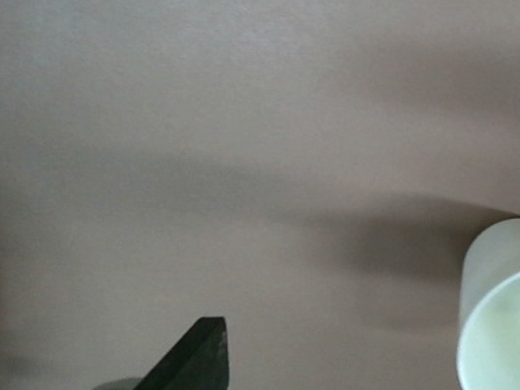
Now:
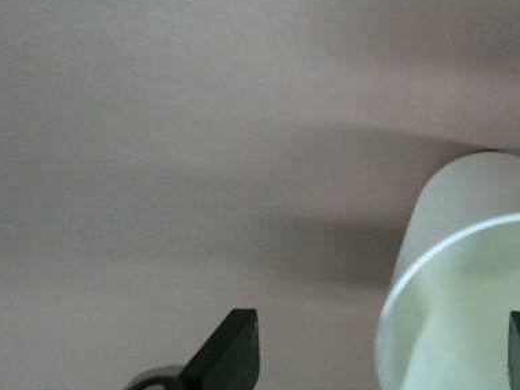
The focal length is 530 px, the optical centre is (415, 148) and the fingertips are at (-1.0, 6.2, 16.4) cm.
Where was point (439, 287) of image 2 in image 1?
[484, 322]
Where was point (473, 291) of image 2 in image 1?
[507, 322]
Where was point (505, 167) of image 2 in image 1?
out of view
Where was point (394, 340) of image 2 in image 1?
[465, 363]
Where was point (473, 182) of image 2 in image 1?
[509, 241]
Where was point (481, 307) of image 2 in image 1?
[514, 334]
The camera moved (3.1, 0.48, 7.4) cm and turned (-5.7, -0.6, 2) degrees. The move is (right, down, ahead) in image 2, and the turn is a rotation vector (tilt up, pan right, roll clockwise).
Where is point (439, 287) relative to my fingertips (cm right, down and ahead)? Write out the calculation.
Same point in image 1: (484, 322)
Lens distortion: small
With the camera's turn undone = (484, 322) rotated by (5.7, 0.6, -2) degrees = (493, 263)
Shift in x = 493 - 439 = 54 px
Pixels from centre = 493 - 415 = 78 px
Depth = (focal length * move right - pixels from centre * move ahead) / shift = (530 * 3.1 - 78 * 7.4) / 54 = (1643 - 577.2) / 54 = 1065.8 / 54 = 19.7 cm
Right of the camera = (x - centre x) * depth / focal length = (439 - 415) * 19.7 / 530 = 0.9 cm
Down from the camera = (y - centre y) * depth / focal length = (287 - 148) * 19.7 / 530 = 5.2 cm
Offset = (right, down, depth) - fingertips = (0.9, 5.2, 19.7) - (-1.0, 6.2, 16.4) = (1.9, -1.0, 3.3) cm
Between the fingers? no
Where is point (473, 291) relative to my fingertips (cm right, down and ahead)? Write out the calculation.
Same point in image 1: (507, 322)
Lens distortion: small
With the camera's turn undone = (507, 322) rotated by (5.7, 0.6, -2) degrees = (515, 262)
Shift in x = 515 - 473 = 42 px
Pixels from centre = 515 - 415 = 100 px
Depth = (focal length * move right - pixels from centre * move ahead) / shift = (530 * 3.1 - 100 * 7.4) / 42 = (1643 - 740) / 42 = 903 / 42 = 21.5 cm
Right of the camera = (x - centre x) * depth / focal length = (473 - 415) * 21.5 / 530 = 2.4 cm
Down from the camera = (y - centre y) * depth / focal length = (291 - 148) * 21.5 / 530 = 5.8 cm
Offset = (right, down, depth) - fingertips = (2.4, 5.8, 21.5) - (-1.0, 6.2, 16.4) = (3.4, -0.4, 5.1) cm
Between the fingers? no
